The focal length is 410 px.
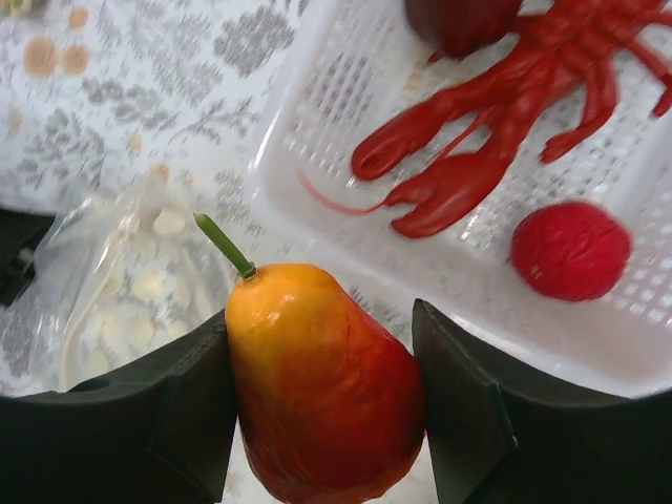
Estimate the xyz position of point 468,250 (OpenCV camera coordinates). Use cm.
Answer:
(10.0, -0.5, 31.3)

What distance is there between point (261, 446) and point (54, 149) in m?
0.409

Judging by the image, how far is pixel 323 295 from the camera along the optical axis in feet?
0.384

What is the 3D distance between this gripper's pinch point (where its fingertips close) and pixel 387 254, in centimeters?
11.5

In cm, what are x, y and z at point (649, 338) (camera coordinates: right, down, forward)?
(16.6, 4.4, 21.6)

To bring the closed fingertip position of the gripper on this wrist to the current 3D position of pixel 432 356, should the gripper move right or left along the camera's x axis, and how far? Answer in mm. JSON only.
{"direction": "right", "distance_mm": 30}

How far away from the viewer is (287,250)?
13.72 inches

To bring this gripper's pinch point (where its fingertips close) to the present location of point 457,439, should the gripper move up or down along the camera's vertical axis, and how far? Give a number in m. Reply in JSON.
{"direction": "down", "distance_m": 0.026}

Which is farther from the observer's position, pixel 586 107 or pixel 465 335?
pixel 586 107

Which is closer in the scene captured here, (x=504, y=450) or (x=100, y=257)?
(x=504, y=450)

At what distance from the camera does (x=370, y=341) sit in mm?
117

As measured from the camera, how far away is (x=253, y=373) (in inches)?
4.39

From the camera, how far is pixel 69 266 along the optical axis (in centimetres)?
39.4

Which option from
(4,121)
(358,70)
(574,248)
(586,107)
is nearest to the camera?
(574,248)

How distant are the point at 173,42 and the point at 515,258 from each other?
339mm

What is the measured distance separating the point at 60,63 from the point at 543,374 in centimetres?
48.1

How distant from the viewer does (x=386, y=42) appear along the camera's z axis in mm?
300

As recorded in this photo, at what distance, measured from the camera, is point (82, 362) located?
39.4cm

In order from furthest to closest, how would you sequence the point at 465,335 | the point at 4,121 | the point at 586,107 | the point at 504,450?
the point at 4,121, the point at 586,107, the point at 465,335, the point at 504,450

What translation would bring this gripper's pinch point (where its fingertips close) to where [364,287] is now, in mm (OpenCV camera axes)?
(17, -2, 81)

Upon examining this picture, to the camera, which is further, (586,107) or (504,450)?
(586,107)

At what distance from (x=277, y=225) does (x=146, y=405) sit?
0.174 metres

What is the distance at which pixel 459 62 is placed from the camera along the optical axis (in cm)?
30.8

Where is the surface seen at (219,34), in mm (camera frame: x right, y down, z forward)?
(-101, -193, 355)

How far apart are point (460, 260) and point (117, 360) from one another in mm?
324

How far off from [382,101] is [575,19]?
0.134 m

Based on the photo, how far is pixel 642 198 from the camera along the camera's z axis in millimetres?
278
